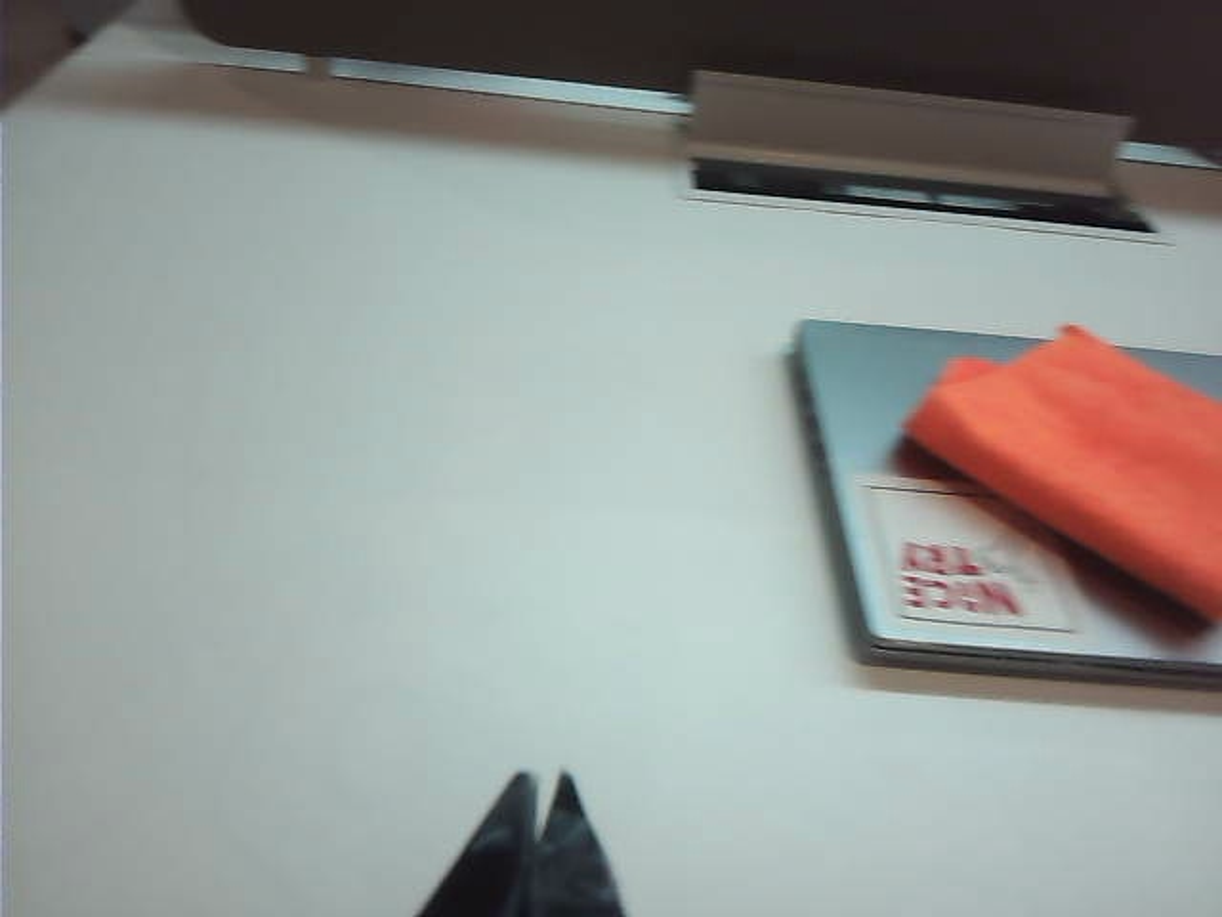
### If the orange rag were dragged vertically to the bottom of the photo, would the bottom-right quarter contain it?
yes

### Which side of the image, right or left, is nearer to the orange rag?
right

